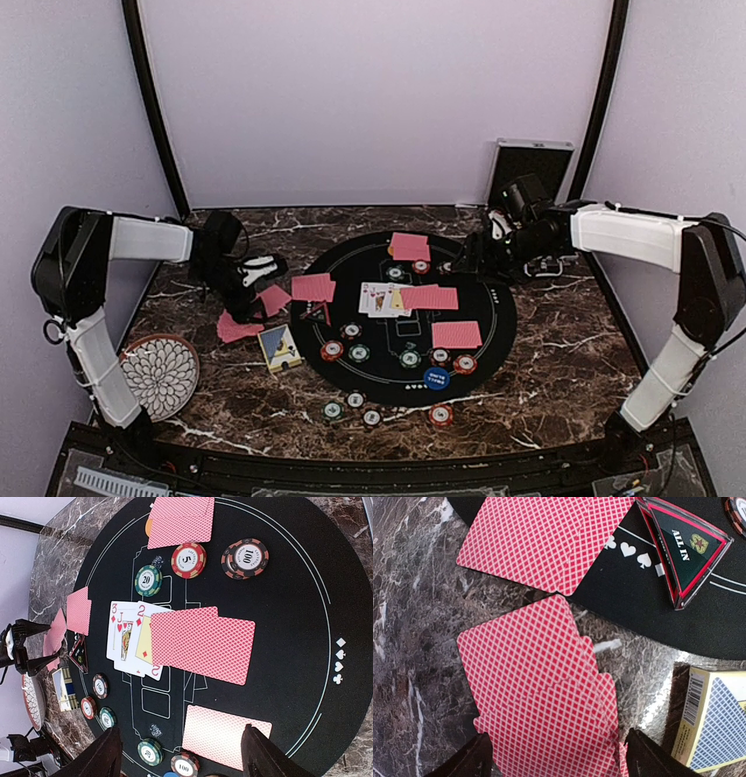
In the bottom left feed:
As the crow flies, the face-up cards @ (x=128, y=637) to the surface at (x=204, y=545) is 155 mm.
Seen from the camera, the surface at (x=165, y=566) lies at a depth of 233 mm.
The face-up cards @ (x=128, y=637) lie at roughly 268 mm from the camera.
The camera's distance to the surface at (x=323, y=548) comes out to 140 mm.
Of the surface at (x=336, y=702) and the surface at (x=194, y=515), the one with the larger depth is the surface at (x=194, y=515).
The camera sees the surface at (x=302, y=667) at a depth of 156 mm.
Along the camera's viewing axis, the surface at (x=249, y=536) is 177 mm out.
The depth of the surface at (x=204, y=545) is 205 mm.
